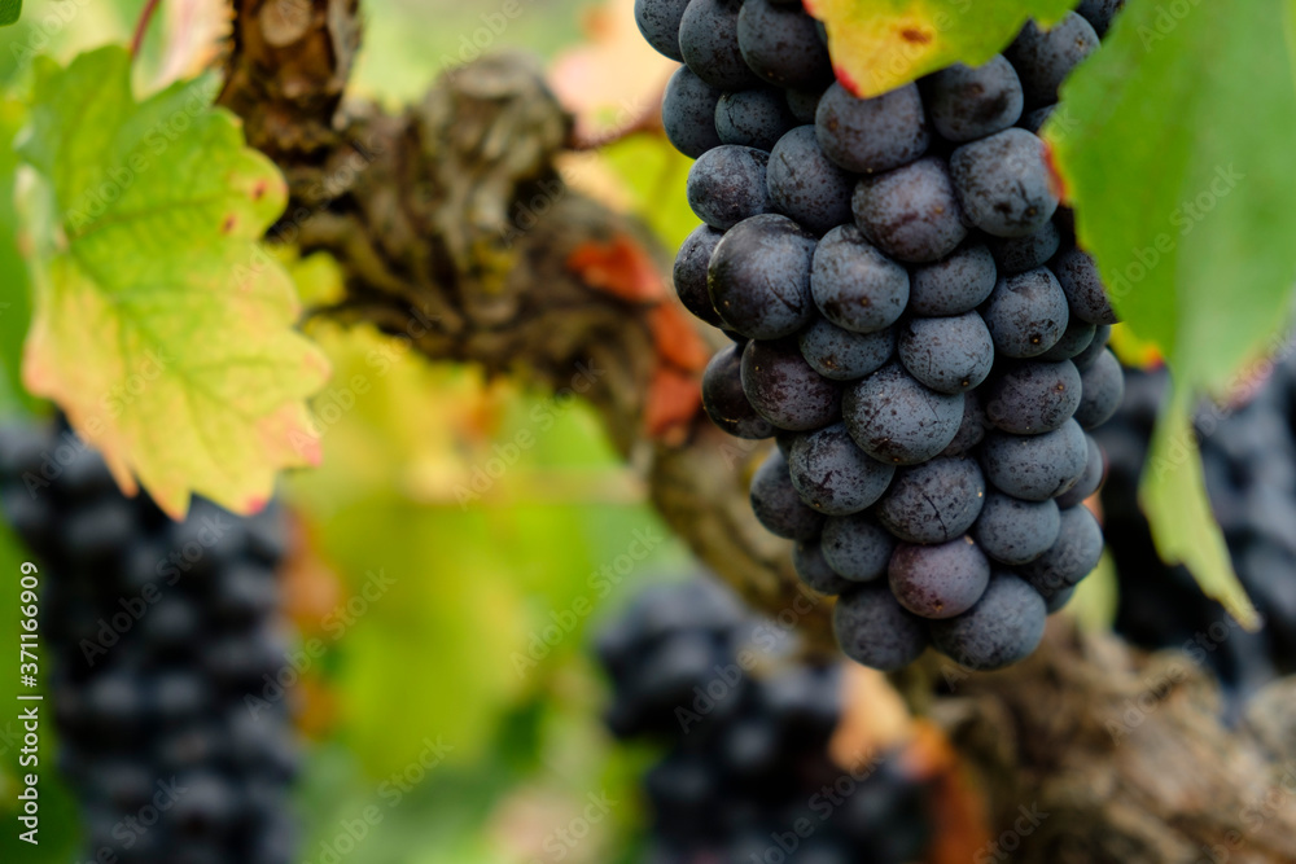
Q1. Who's closer to the camera, point (852, 144) or the grape leaf @ (163, 288)?
A) the grape leaf @ (163, 288) B) point (852, 144)
A1. B

Q2. Would you say point (77, 491) lies more than 0.9 m from where the camera is?
A) No B) Yes
A2. A

Q3. How much distance separates the camera from point (12, 732)?
A) 0.366 m B) 0.180 m C) 0.089 m
A3. A

Q4. how far between point (398, 202) and the grape leaf @ (163, 288)
A) 0.049 m B) 0.023 m
A4. A

Q5. Find the depth of point (398, 202).
A) 0.579 m B) 0.138 m C) 0.283 m
A5. C

